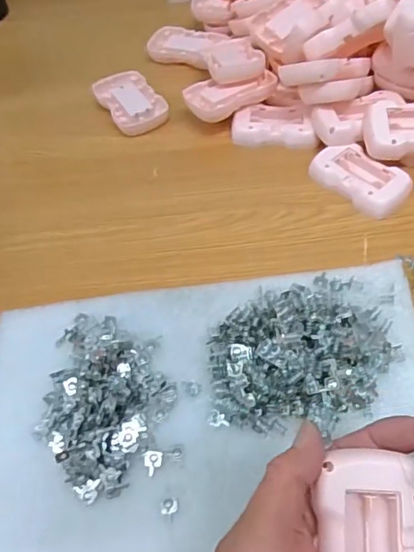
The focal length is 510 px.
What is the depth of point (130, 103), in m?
0.526
